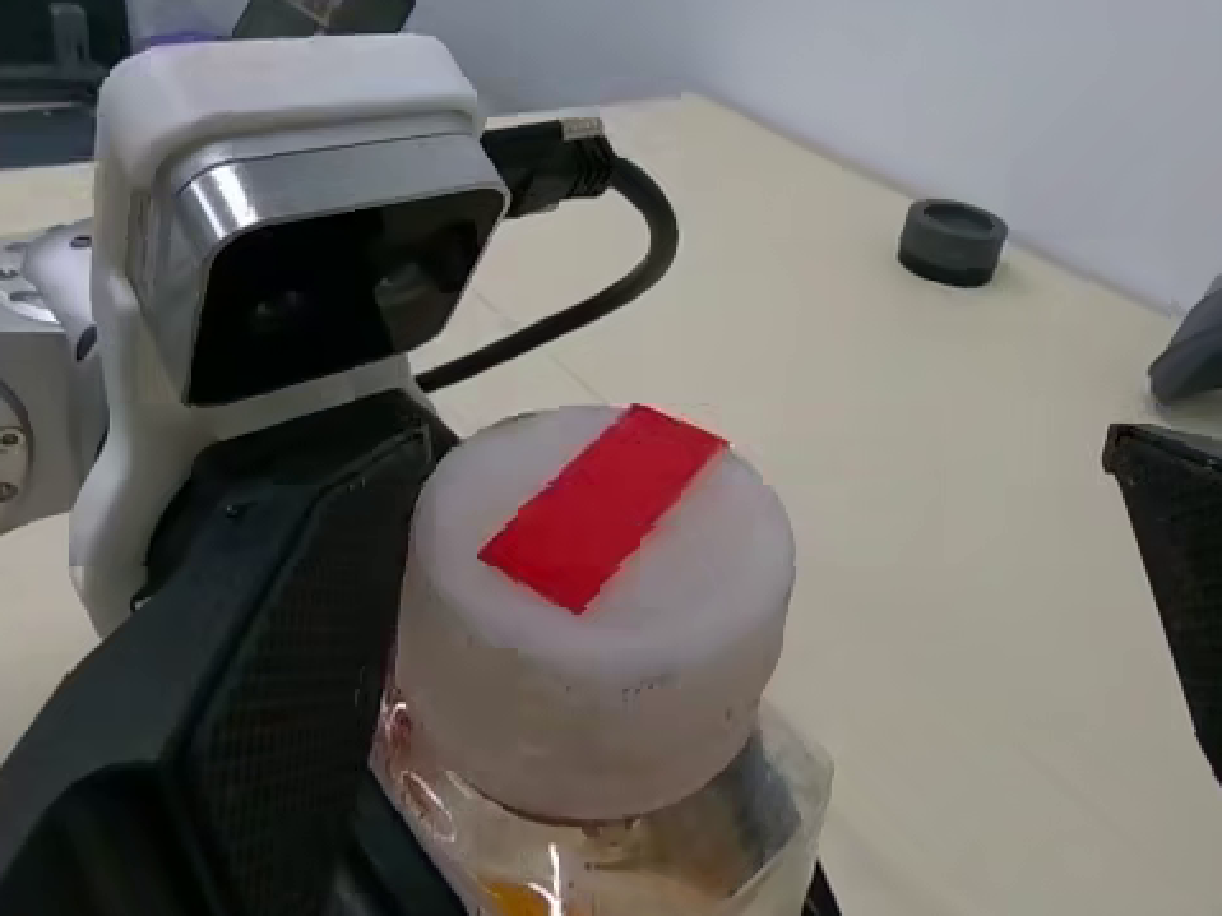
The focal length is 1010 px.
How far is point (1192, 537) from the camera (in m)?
0.087
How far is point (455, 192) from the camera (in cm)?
12.7
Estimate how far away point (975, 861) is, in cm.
28.0
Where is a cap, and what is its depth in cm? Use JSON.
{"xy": [608, 580], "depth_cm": 9.6}
